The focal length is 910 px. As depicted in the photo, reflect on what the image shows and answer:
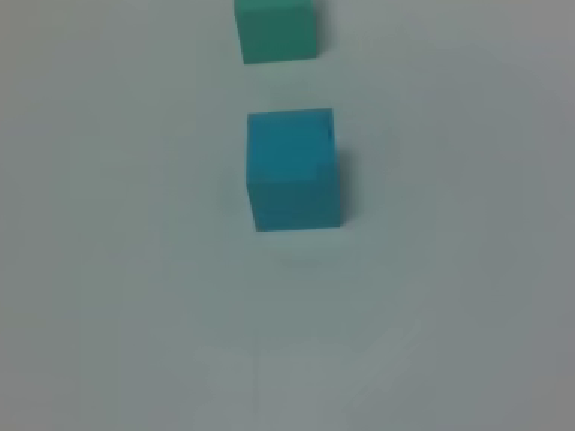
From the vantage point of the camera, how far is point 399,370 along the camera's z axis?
0.36 metres

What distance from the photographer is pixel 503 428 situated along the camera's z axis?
13.76 inches

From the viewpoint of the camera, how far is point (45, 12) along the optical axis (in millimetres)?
494

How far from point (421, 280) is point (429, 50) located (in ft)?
0.45

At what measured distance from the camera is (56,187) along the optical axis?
421 millimetres

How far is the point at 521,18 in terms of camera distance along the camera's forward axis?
477 mm

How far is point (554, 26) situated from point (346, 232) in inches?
6.53

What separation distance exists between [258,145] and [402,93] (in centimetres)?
10.0

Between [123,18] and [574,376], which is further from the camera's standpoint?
[123,18]

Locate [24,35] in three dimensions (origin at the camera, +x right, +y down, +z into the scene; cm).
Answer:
(-14.0, -9.6, 48.3)

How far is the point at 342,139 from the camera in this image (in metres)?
0.43

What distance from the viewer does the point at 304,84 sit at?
0.46 metres

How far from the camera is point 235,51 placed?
47.4 cm

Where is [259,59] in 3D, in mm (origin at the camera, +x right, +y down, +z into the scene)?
(-14, -80, 464)

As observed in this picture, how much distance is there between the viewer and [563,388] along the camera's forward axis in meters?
0.36

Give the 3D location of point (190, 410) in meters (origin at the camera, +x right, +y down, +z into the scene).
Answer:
(-0.038, 0.076, 0.355)

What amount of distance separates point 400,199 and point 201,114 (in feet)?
0.36

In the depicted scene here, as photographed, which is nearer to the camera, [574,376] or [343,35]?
[574,376]

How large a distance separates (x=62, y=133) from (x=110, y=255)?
0.257ft

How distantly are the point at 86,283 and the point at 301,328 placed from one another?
0.312 ft
